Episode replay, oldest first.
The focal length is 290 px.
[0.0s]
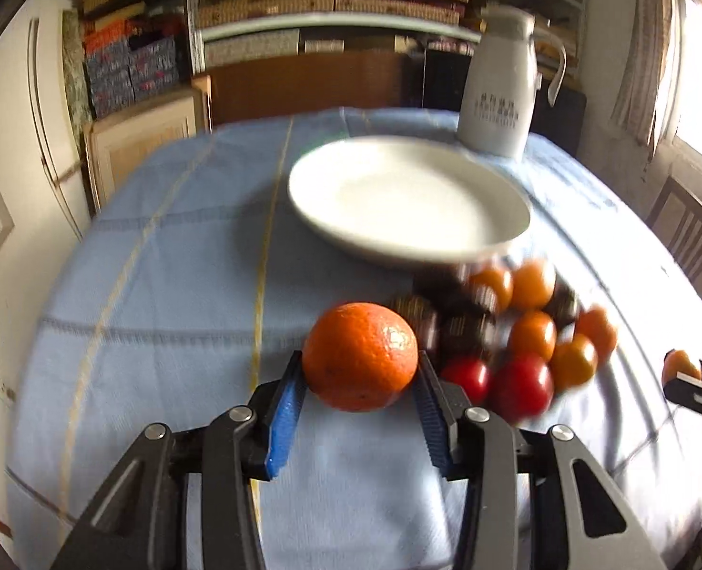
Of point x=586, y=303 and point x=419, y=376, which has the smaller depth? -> Point x=419, y=376.
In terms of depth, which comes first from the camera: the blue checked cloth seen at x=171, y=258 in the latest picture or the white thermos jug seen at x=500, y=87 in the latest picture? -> The blue checked cloth.
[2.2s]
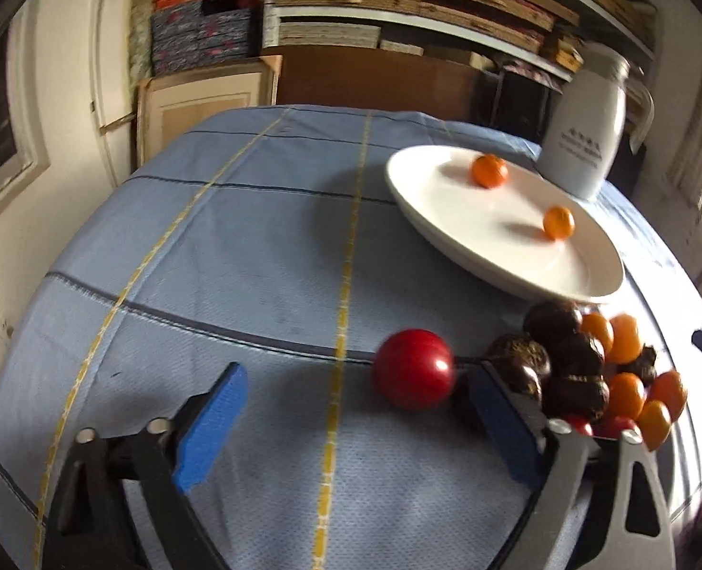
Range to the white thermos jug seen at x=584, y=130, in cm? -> 31.7 cm.
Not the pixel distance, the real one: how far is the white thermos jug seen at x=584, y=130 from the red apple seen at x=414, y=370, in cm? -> 50.0 cm.
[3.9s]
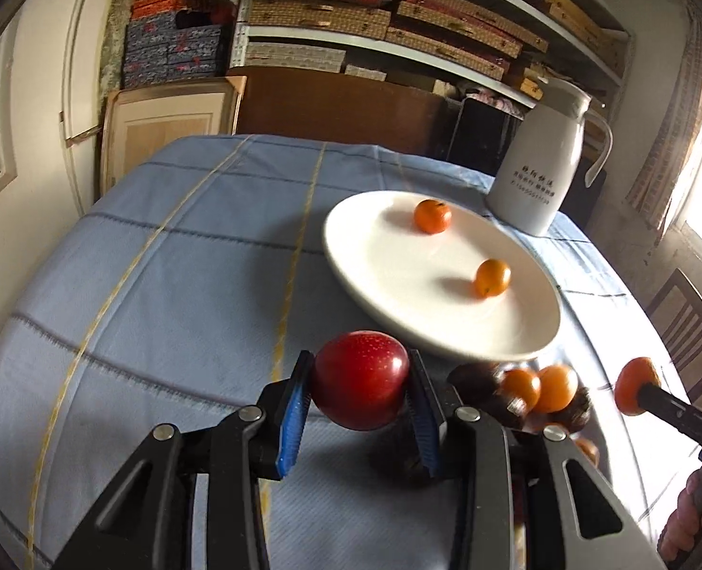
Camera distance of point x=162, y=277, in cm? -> 22.2 cm.
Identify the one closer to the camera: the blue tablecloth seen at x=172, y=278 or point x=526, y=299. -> The blue tablecloth seen at x=172, y=278.
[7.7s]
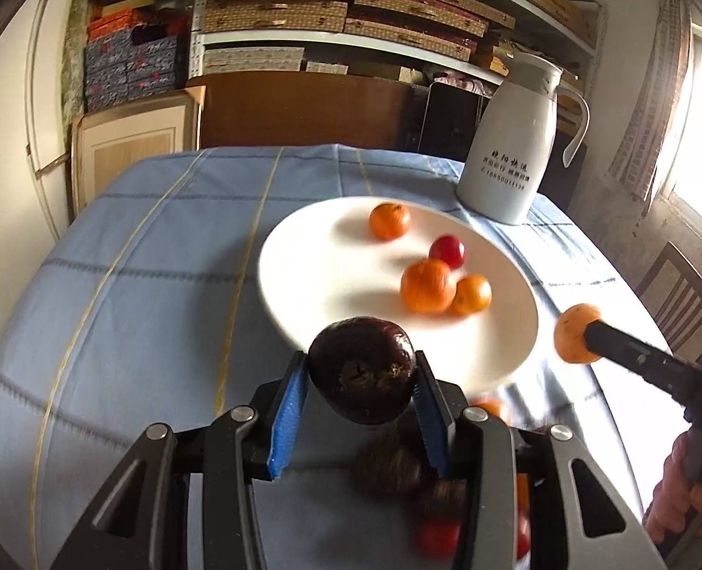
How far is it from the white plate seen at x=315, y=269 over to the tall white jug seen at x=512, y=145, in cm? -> 36.0 cm.
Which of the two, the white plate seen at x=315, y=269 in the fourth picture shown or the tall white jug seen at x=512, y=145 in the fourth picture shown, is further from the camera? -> The tall white jug.
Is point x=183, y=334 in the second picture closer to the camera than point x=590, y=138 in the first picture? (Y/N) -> Y.
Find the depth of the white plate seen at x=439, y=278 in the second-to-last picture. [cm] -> 29.1 cm.
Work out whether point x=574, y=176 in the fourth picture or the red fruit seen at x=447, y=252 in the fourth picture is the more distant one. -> Point x=574, y=176 in the fourth picture.
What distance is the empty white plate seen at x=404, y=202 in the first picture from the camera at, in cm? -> 31.1 cm.
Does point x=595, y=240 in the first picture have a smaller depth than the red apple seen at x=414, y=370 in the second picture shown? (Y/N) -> N.
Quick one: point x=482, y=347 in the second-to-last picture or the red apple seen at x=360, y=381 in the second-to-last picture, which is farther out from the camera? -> Point x=482, y=347 in the second-to-last picture.
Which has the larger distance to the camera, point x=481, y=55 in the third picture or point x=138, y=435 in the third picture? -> Point x=481, y=55 in the third picture.
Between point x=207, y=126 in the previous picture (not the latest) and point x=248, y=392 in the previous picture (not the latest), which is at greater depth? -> Point x=207, y=126 in the previous picture (not the latest).
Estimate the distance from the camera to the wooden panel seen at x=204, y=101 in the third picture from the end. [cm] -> 90.1 cm.
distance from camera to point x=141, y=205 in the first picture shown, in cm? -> 32.5 cm.
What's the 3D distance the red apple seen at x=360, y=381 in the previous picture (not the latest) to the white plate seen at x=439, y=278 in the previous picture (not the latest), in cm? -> 21.6 cm.
